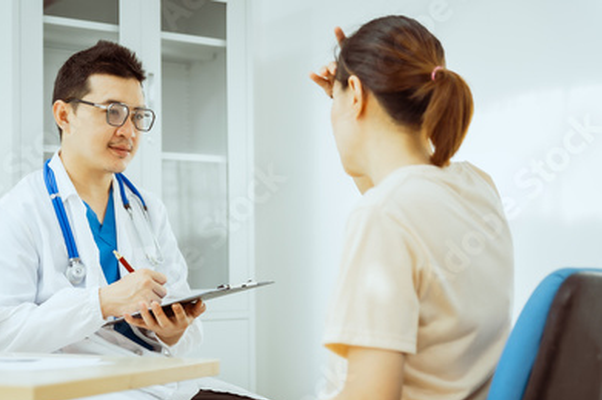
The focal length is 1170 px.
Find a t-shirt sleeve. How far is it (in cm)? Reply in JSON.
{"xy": [374, 288], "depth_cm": 154.0}
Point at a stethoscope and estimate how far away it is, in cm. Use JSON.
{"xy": [130, 206], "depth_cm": 240.0}
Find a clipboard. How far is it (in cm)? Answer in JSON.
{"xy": [202, 297], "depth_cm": 188.3}
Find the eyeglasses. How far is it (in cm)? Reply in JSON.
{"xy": [123, 114], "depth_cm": 235.5}
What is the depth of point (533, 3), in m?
2.774
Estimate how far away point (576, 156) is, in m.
2.614
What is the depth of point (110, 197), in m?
2.388
